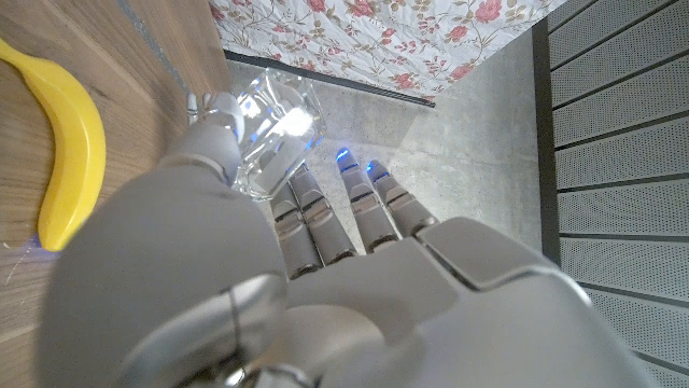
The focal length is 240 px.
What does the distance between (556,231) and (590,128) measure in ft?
1.46

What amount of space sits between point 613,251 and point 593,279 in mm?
132

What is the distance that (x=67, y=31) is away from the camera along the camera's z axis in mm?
240

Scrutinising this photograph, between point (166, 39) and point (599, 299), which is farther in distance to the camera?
point (599, 299)

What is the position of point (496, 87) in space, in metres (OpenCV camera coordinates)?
(0.799, -0.519, 1.221)

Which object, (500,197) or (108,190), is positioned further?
(500,197)

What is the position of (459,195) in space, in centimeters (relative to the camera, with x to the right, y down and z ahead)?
(55.6, -1.6, 111.7)

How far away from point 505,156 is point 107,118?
144.8cm

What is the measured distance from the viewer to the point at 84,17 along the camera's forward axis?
10.18 inches

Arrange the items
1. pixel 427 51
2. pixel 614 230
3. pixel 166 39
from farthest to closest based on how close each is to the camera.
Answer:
pixel 614 230
pixel 427 51
pixel 166 39

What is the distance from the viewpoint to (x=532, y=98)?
1.28 meters

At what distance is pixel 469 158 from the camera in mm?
1148

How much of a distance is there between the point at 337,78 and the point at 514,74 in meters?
0.99

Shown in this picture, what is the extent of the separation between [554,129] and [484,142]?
0.36 meters

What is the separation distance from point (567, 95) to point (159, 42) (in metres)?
1.59

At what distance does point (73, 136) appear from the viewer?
23.1 cm

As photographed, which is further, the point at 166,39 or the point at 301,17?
the point at 301,17

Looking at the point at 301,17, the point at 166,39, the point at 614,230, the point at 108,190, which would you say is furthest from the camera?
the point at 614,230

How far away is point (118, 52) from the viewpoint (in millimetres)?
314

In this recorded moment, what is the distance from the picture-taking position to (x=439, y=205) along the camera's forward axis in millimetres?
1087

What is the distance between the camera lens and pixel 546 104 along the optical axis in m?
1.23

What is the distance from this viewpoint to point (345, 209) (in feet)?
3.20

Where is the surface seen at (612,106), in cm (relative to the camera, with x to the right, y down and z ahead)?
(113.7, -35.7, 100.5)
